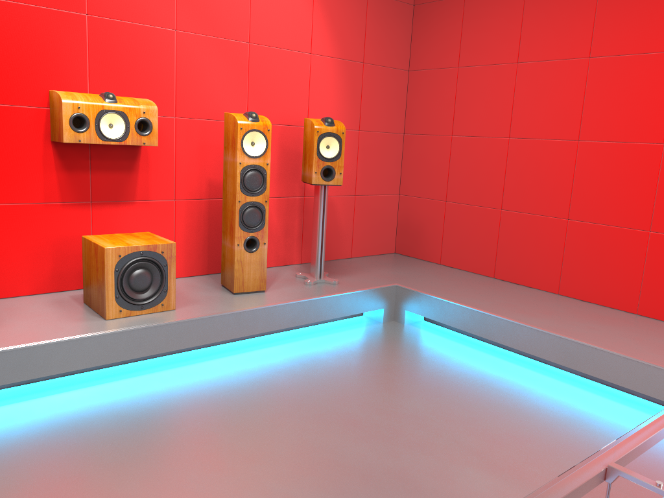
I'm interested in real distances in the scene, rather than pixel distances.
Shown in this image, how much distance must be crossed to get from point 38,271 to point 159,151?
95 centimetres

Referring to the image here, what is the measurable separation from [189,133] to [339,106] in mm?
1220

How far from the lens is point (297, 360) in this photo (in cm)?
308

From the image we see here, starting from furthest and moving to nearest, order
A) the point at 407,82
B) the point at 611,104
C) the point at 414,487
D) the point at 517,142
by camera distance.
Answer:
1. the point at 407,82
2. the point at 517,142
3. the point at 611,104
4. the point at 414,487

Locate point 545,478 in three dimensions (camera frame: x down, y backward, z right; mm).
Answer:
(837, -2100, 778)

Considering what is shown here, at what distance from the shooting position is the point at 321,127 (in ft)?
11.6

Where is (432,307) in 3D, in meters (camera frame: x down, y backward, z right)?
(0.36, -3.59, 0.63)

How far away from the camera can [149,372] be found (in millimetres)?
2821

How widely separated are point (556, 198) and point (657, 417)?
2.88 metres

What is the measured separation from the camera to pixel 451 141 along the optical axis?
14.3ft

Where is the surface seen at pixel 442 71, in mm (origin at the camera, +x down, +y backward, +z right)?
(-1356, -4382, 843)

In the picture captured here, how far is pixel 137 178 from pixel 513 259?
2549 millimetres

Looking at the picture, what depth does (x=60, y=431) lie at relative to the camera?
2232 mm

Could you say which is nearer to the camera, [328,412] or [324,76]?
[328,412]

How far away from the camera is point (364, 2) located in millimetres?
4225

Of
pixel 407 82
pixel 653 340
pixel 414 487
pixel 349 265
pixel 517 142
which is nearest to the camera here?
pixel 414 487

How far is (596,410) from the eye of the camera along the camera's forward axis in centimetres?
268

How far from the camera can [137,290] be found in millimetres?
2865

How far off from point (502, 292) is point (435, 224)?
958 mm

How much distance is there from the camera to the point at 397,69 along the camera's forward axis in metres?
4.56

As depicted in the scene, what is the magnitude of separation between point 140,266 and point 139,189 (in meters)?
0.72

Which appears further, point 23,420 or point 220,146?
point 220,146

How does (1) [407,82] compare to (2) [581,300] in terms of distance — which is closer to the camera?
(2) [581,300]
